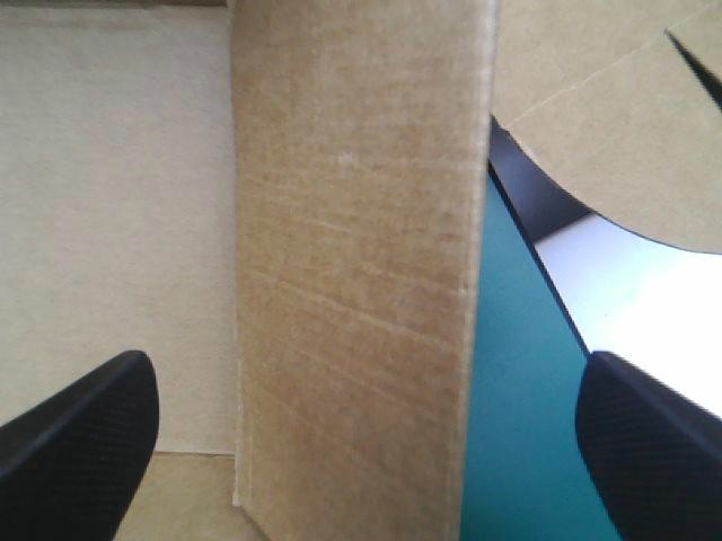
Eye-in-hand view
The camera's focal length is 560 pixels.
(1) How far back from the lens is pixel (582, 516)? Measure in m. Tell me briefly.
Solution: The depth is 0.242 metres.
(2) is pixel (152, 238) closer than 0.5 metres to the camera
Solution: Yes.
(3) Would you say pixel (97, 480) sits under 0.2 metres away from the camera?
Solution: Yes.
